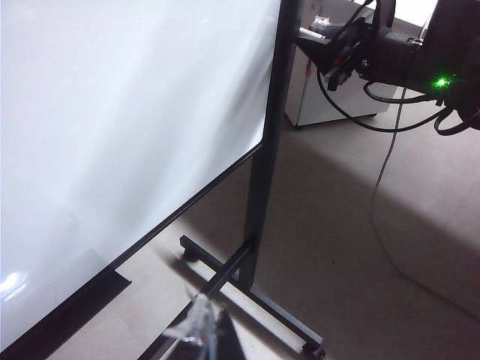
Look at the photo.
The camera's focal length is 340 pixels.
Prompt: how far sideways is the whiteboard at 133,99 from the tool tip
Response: 9.8 centimetres left

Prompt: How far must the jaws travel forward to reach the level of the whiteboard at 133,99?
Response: Approximately 24.8 centimetres

